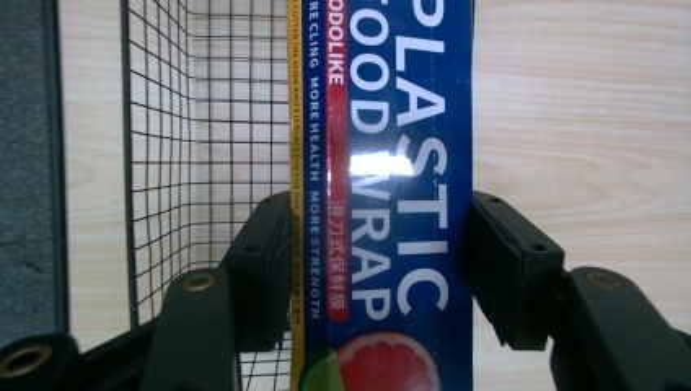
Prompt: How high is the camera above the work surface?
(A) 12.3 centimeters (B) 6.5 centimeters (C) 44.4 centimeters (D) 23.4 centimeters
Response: D

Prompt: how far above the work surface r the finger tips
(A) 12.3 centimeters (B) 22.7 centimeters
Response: A

